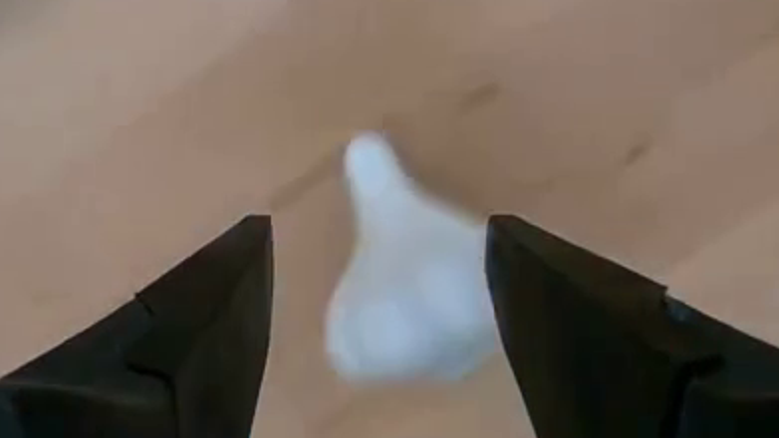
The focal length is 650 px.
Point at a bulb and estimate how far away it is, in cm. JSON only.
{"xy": [409, 309], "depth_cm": 17.3}
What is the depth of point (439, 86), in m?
0.199
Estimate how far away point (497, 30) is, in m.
0.195
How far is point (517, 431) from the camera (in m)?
0.221
